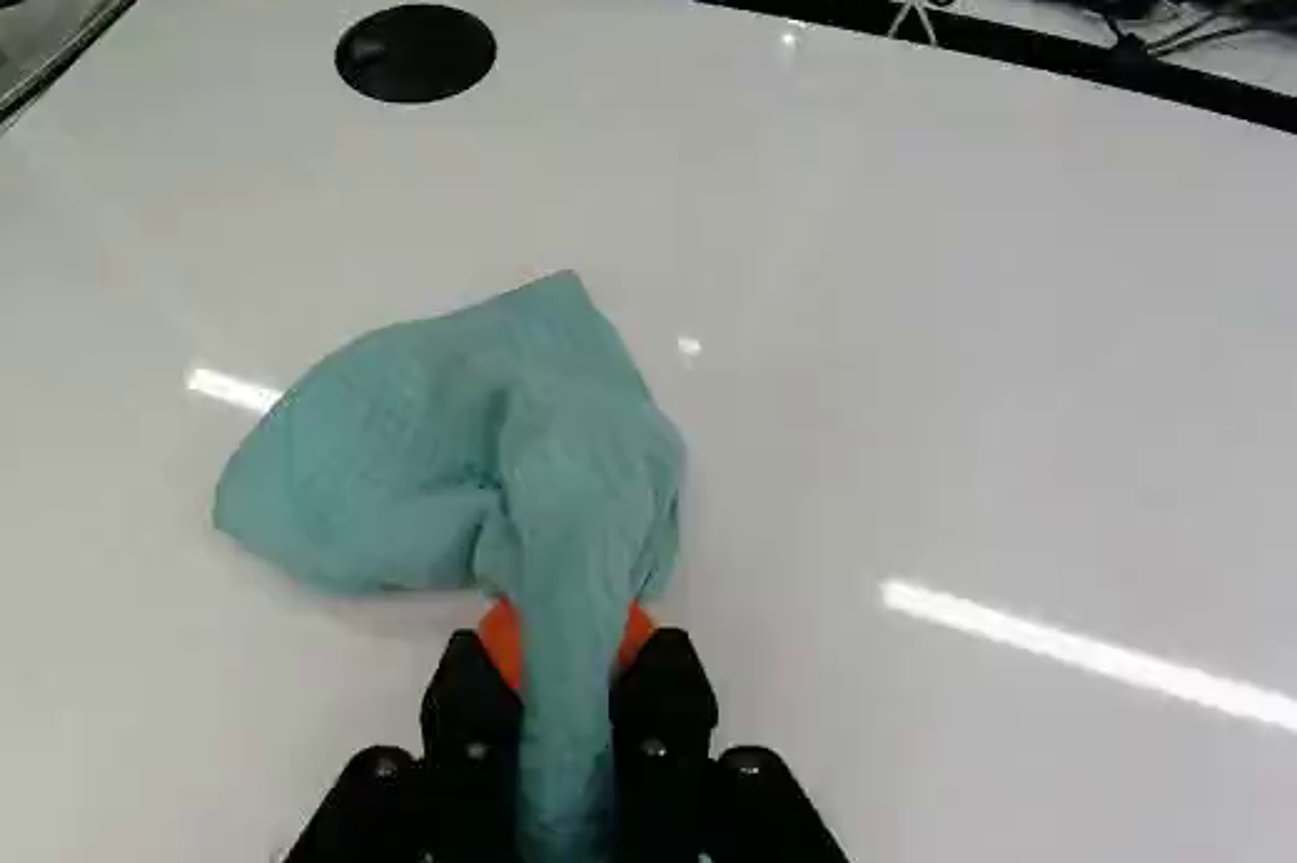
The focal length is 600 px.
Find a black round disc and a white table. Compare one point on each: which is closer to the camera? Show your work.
Black round disc: pixel (415, 53), depth ≈ 32.9 cm
White table: pixel (988, 415), depth ≈ 24.0 cm
Comparison: 24.0 < 32.9
Closer: white table
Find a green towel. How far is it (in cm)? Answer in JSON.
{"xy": [589, 477], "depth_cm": 15.1}
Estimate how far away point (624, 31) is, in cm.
33.8
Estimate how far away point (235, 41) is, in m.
0.337
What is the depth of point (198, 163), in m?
0.297
